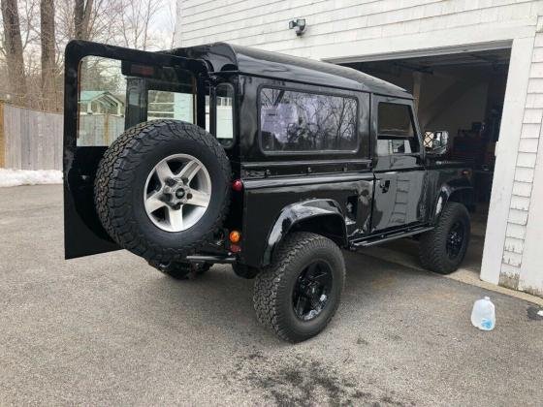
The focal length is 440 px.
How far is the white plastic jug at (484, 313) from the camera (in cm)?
392.8
